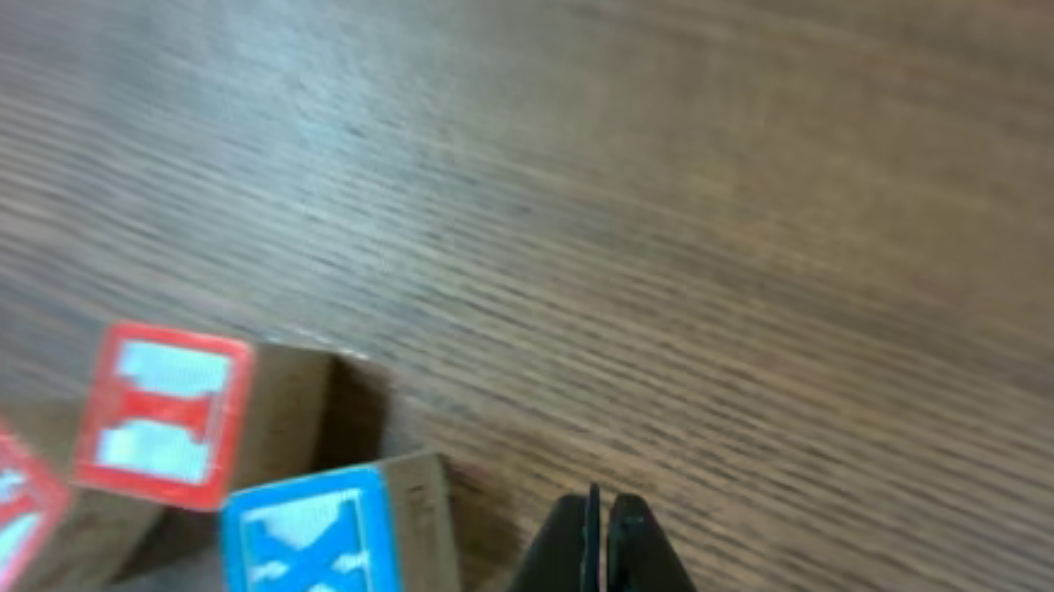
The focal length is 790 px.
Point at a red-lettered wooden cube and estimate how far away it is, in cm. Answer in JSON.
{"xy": [204, 411], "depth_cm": 13.9}
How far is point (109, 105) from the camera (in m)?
0.190
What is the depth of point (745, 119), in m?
0.168
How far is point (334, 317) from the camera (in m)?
0.171
